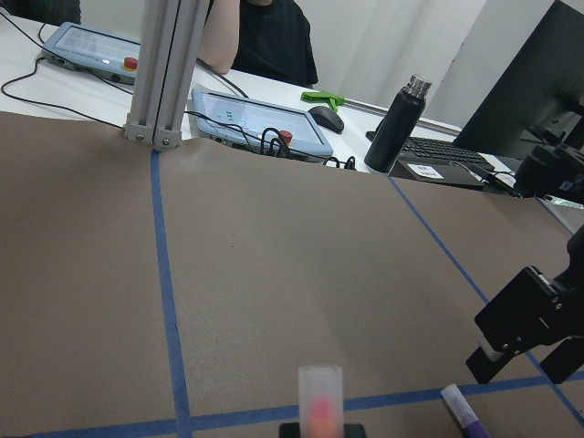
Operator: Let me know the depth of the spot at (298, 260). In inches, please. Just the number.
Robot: 18.7
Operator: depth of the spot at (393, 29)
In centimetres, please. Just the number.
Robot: 241.2
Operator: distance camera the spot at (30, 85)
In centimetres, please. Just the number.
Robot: 78.4
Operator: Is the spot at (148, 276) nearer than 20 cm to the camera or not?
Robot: no
